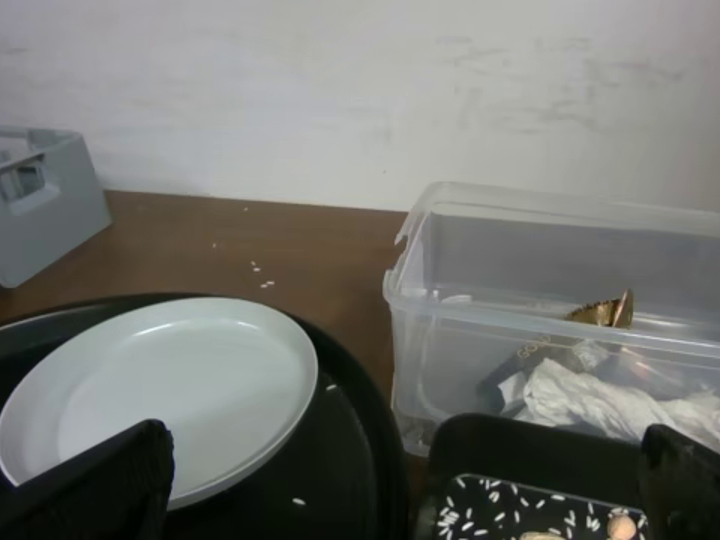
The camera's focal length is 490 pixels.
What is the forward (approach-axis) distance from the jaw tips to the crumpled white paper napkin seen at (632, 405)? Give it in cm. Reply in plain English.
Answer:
Measured along the approach axis, the fingertips are short of the crumpled white paper napkin seen at (632, 405) by 15.0 centimetres.
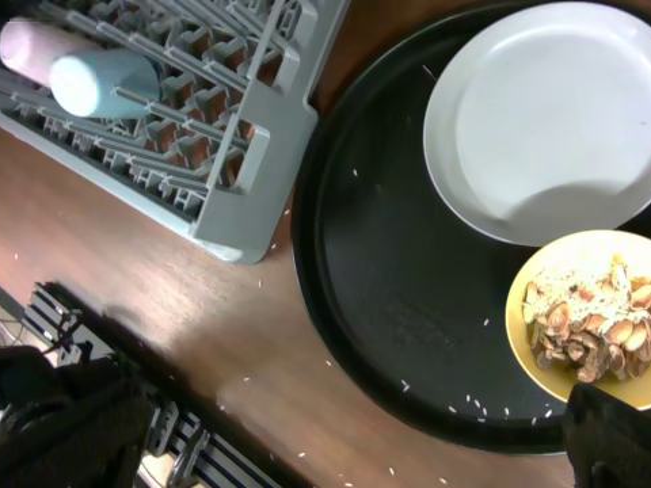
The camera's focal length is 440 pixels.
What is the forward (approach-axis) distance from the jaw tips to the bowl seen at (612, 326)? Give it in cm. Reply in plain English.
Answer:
Measured along the approach axis, the fingertips are short of the bowl seen at (612, 326) by 18.9 centimetres.
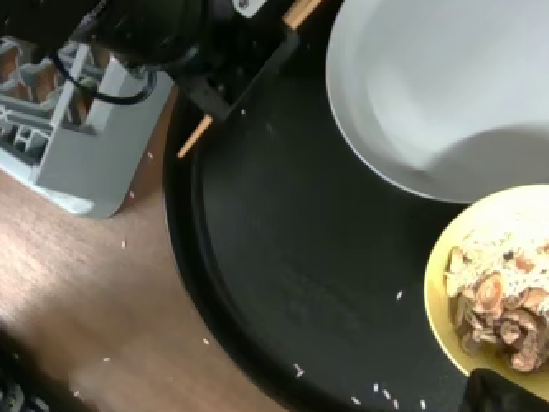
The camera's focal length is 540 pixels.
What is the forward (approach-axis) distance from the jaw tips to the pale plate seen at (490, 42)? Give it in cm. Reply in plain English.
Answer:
Measured along the approach axis, the fingertips are short of the pale plate seen at (490, 42) by 28.5 centimetres.
